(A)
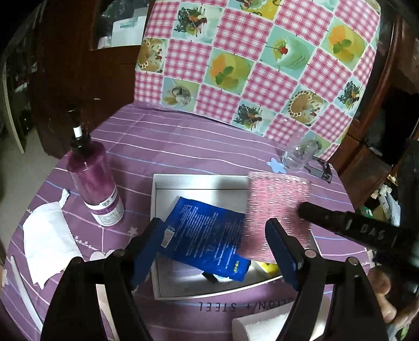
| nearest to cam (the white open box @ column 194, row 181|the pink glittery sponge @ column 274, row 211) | pink glittery sponge |
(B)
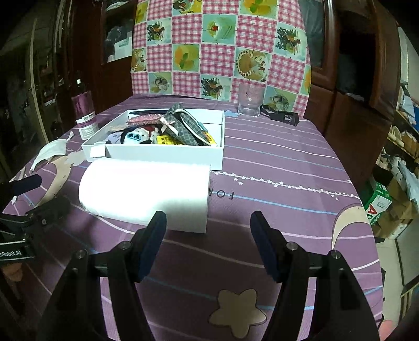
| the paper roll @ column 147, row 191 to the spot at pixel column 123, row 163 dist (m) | 0.048 |
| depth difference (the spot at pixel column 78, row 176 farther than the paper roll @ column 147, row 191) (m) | 0.091 |
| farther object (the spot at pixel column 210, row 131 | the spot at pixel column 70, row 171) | spot at pixel column 210, row 131 |
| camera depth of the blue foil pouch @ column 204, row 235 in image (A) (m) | 0.212 |
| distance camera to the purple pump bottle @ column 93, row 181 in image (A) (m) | 0.151 |
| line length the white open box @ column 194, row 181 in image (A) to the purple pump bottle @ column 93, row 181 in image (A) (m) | 0.179 |
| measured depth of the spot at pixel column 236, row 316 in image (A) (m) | 0.157 |
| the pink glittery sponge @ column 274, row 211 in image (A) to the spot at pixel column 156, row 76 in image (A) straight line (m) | 0.499 |
